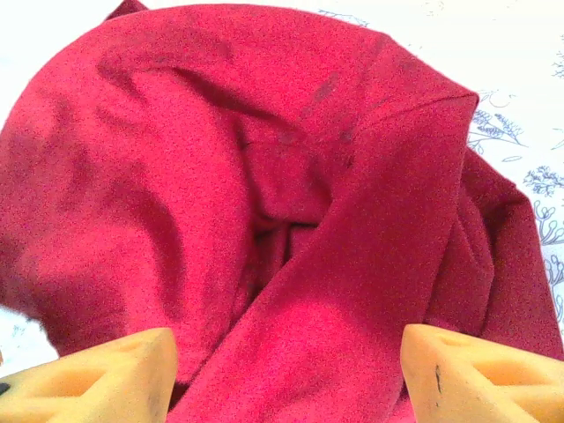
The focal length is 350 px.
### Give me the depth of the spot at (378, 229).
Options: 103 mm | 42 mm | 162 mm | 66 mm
162 mm

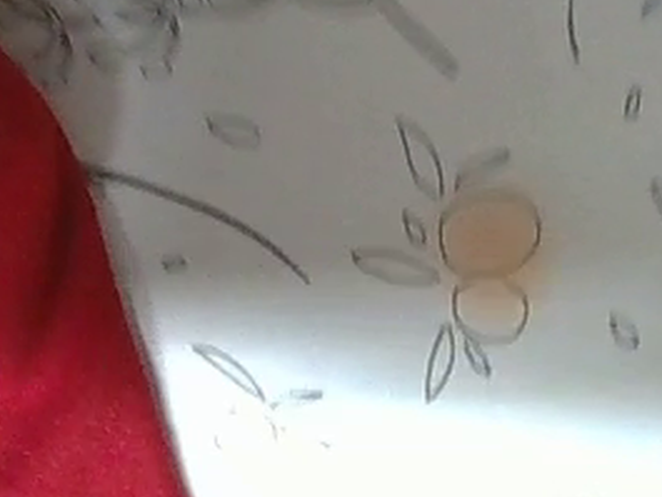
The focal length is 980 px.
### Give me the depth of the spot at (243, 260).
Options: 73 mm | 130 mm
130 mm

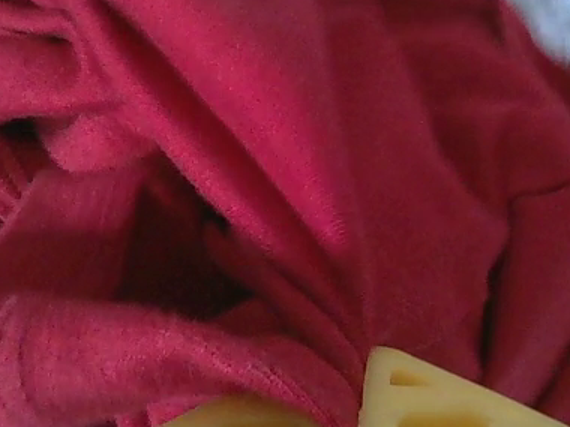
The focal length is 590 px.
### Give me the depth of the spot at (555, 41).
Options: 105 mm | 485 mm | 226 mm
226 mm

